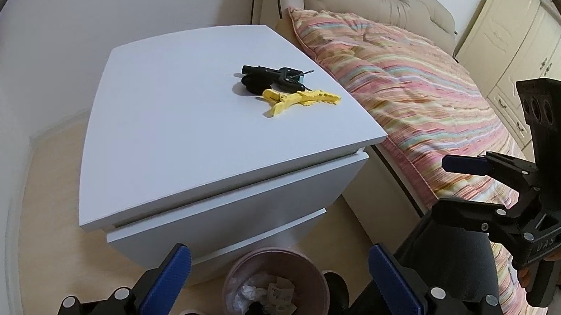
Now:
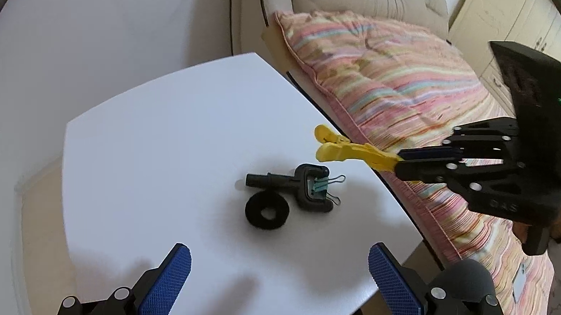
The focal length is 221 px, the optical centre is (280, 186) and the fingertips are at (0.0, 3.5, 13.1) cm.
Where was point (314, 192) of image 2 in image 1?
[291, 79]
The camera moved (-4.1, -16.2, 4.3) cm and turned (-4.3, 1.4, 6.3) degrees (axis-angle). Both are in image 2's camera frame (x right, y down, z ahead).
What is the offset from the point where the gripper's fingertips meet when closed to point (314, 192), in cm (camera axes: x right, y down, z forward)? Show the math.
In image 1: (291, 79)
Lens distortion: too large to triangulate
Estimated depth ≈ 20.4 cm
Right of the camera = (x - centre x) * depth / focal length = (314 - 280) * 20.4 / 221 = 3.1 cm
Down from the camera = (y - centre y) * depth / focal length = (192 - 186) * 20.4 / 221 = 0.6 cm
From the fingertips = (right, down, depth) - fingertips = (3.1, 0.6, 20.4) - (0.0, 3.5, 13.1) = (3.1, -2.9, 7.3) cm
Would closing now pinch that exact spot? no
